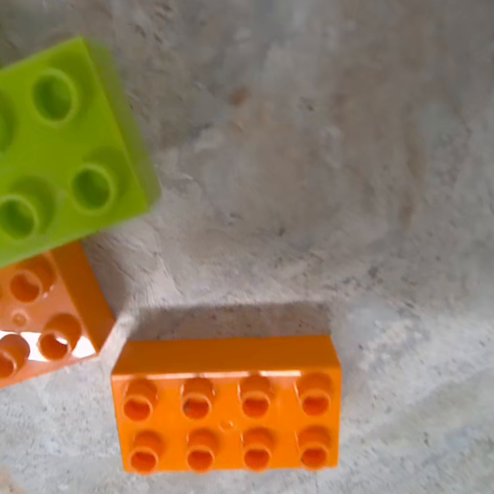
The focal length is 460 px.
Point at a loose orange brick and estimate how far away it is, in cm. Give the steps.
Position in the image: (226, 406)
Edges: (115, 410), (340, 402)
Size in the image = √((340 − 115)² + (410 − 402)²) = 225 px
Real size ≈ 6.2 cm
Distance = focal length × real size ÷ size in the image = 460 × 6.2 ÷ 225 = 12.7 cm
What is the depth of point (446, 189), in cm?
12.7
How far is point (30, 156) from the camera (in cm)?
8.9
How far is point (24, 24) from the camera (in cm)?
11.7
